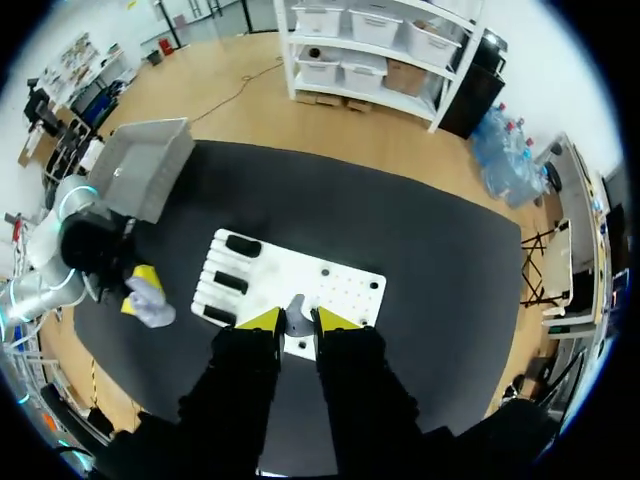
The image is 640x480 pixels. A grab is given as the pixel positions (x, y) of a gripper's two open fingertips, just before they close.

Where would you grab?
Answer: [[231, 294], [239, 271]]

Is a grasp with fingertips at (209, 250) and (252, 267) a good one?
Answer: No

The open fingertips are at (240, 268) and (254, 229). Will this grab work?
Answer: Yes

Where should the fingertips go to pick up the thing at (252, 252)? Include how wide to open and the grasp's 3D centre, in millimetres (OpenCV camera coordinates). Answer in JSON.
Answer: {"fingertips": [[242, 262], [251, 234]], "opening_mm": 47, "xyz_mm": [-97, 25, 333]}

